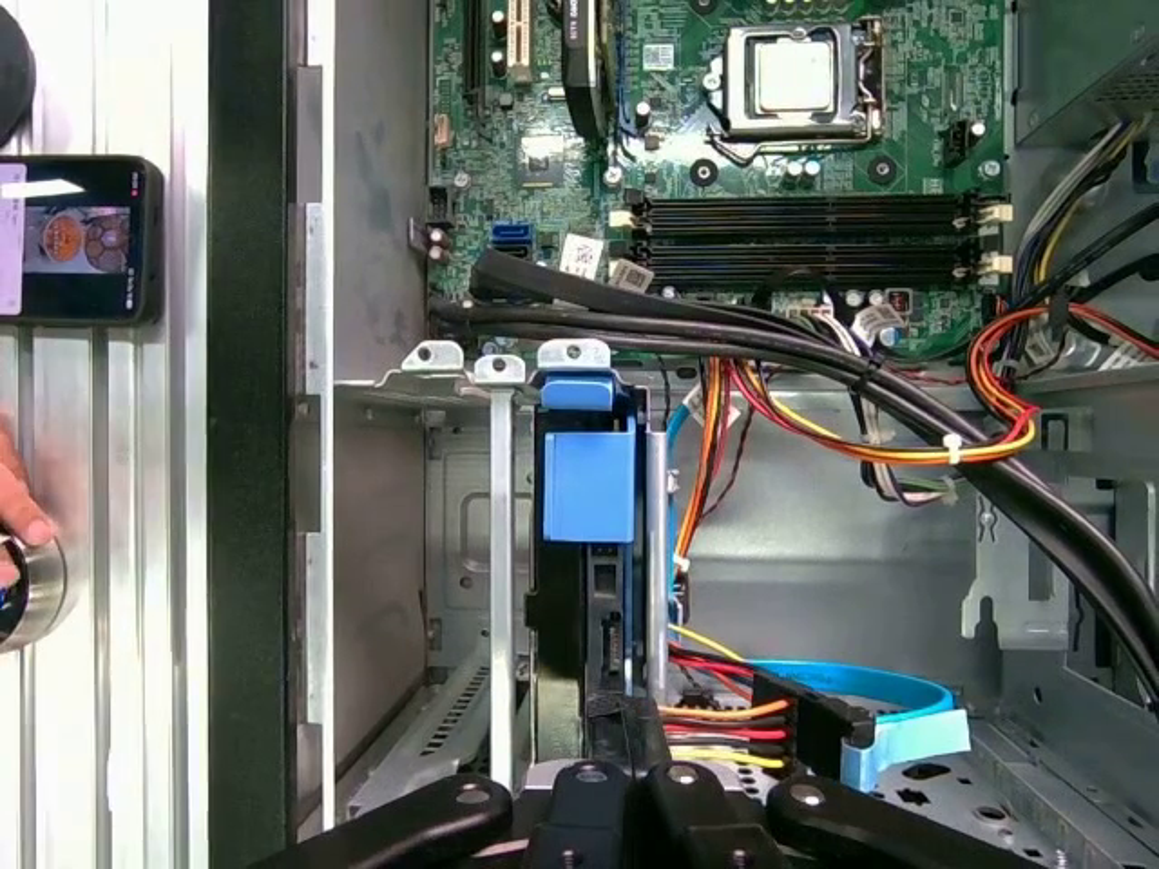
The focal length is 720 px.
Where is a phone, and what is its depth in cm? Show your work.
Location: (82, 227)
Edges: (82, 156), (82, 324)
Apparent size = 324 - 156 = 168 px
Physical size ≈ 7.9 cm
Depth = focal length · physical size / apparent size = 720 · 7.9 / 168 = 33.9 cm
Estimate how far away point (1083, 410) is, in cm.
24.8
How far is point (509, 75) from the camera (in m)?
0.305
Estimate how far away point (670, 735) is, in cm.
16.8
